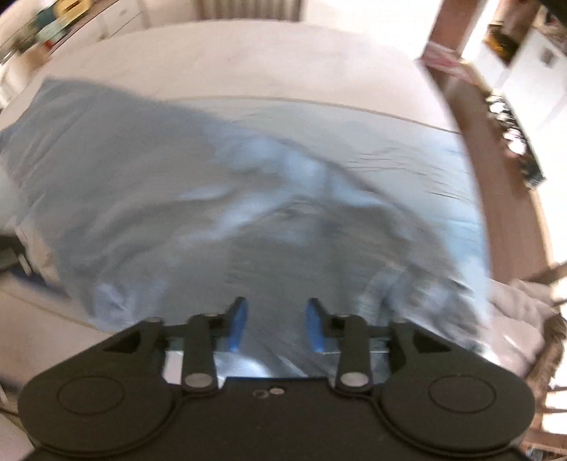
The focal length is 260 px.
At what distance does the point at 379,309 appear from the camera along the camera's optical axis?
186mm

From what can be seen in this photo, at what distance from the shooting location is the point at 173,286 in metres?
0.199

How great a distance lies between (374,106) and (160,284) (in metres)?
0.317

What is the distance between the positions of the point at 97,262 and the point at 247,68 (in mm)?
313

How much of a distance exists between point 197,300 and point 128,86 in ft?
1.171

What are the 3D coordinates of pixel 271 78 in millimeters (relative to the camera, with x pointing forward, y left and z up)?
(303, 7, 220)

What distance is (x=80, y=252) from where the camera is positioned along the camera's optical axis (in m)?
0.206

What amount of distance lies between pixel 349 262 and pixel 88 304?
0.237 m

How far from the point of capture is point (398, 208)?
0.229 m

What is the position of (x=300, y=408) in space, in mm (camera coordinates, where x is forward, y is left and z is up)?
(48, -5, -35)

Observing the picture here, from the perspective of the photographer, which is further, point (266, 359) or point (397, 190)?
point (397, 190)

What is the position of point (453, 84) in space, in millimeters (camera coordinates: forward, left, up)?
(1404, -1367, 1225)

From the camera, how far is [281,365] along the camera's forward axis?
0.584ft

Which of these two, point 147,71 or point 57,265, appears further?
point 147,71

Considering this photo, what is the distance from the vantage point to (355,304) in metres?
0.190

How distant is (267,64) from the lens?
31.7cm

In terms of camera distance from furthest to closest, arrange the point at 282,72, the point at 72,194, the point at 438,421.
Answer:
1. the point at 282,72
2. the point at 72,194
3. the point at 438,421

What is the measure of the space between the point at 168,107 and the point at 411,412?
1.141 feet

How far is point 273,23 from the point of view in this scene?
14.81 inches

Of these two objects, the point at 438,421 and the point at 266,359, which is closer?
the point at 438,421

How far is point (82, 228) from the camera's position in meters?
0.216

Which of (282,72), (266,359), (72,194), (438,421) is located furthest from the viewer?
(282,72)
